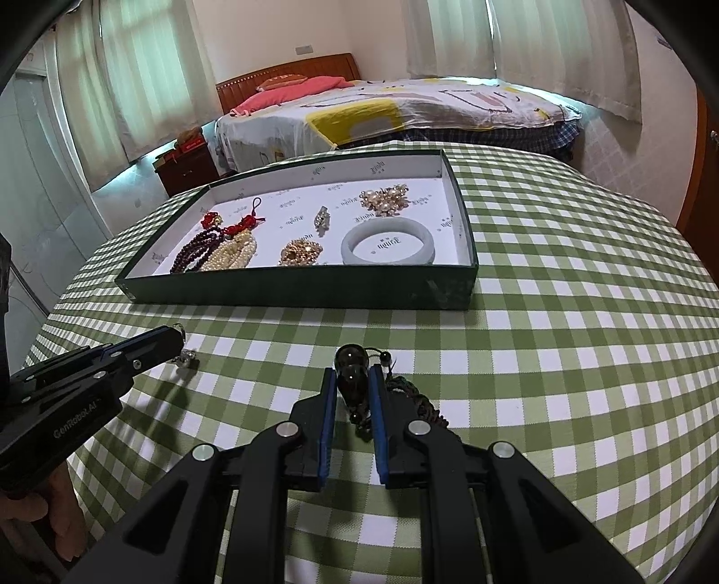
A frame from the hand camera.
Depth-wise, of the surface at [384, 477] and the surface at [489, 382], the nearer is the surface at [384, 477].
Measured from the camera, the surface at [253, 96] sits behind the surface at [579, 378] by 1513 mm.
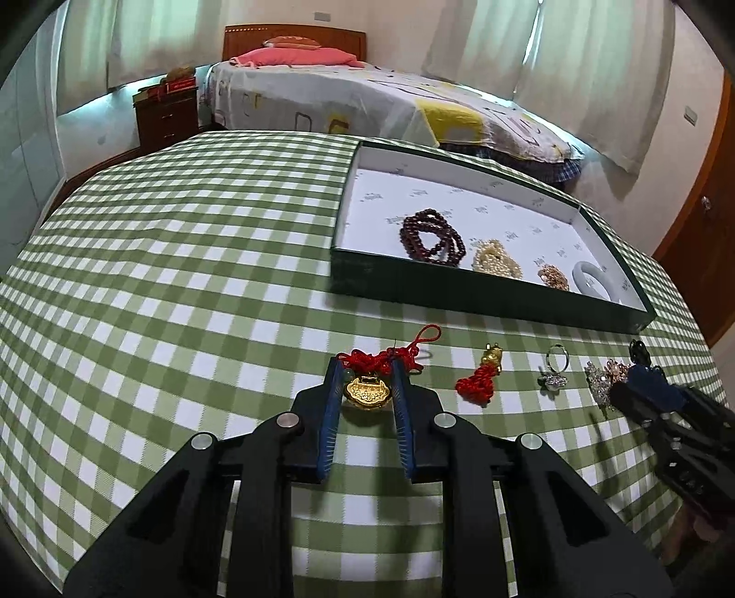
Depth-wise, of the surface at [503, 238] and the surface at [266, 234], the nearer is the surface at [266, 234].
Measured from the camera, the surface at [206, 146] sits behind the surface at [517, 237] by 60 mm.
